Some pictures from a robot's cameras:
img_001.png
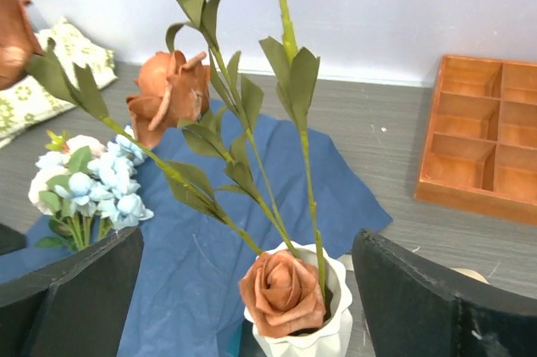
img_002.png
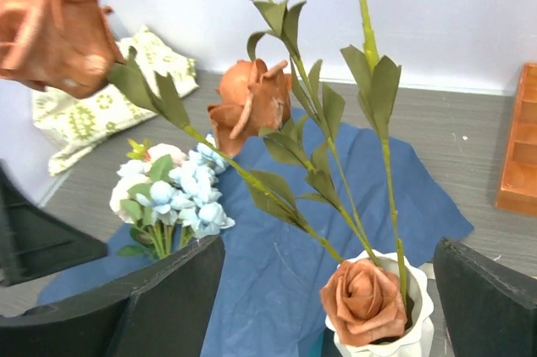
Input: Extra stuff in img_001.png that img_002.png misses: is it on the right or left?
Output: Right.
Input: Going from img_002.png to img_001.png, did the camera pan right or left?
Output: Right.
